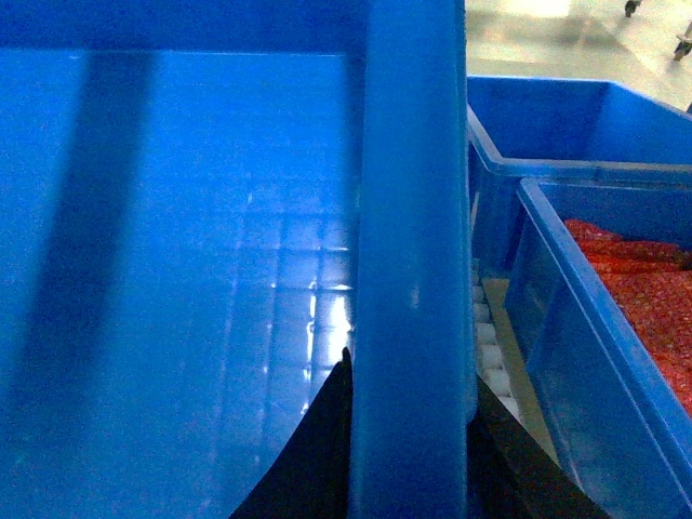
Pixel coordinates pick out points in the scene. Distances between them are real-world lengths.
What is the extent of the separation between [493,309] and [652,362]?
281mm

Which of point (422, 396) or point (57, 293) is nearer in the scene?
point (422, 396)

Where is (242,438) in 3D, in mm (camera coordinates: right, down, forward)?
(-52, 80, 205)

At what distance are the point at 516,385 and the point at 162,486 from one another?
1.199 ft

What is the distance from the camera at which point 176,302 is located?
22.9 cm

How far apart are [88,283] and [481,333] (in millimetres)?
415

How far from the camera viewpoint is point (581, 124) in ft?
2.690

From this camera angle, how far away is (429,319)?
0.067 meters

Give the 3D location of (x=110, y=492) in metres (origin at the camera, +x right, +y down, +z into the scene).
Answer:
(-0.111, 0.103, 0.199)

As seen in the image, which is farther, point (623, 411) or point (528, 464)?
point (623, 411)

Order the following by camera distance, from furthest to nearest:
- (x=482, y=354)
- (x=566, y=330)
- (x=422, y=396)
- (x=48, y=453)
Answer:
(x=482, y=354), (x=566, y=330), (x=48, y=453), (x=422, y=396)

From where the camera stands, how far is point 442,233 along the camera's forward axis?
70mm

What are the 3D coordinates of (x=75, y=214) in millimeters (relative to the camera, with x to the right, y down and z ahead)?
(-157, -30, 244)

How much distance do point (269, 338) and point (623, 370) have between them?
21.2cm

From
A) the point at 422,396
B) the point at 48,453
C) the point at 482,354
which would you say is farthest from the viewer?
the point at 482,354

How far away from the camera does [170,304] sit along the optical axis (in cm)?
22.9

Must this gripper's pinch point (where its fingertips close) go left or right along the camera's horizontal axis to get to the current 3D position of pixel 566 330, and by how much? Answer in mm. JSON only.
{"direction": "right", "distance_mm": 165}

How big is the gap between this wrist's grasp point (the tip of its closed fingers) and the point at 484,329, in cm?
45.0

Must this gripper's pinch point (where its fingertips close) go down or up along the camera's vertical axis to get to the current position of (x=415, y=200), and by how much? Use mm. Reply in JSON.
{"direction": "up", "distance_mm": 34}

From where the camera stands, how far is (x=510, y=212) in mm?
489

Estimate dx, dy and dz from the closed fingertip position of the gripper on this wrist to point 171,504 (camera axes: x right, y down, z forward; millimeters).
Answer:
(-91, 84, 94)

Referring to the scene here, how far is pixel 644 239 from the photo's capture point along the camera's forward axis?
490mm

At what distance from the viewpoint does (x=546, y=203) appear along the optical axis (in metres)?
0.423

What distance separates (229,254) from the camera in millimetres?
236

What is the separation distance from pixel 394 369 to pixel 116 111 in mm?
268

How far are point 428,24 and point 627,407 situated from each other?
26.6 centimetres
